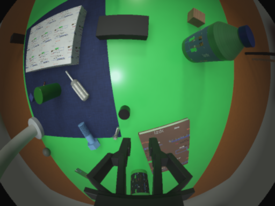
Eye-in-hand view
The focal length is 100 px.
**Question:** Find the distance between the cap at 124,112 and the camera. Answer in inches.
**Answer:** 8 inches

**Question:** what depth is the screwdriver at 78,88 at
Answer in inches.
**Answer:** 7 inches

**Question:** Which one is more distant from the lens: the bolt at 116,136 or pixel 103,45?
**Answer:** The bolt at 116,136

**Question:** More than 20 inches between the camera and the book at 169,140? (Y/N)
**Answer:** N

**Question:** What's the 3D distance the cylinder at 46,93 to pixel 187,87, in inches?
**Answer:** 13 inches

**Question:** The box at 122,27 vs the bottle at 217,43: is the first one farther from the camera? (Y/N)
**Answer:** Y

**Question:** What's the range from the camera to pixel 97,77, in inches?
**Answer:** 8 inches

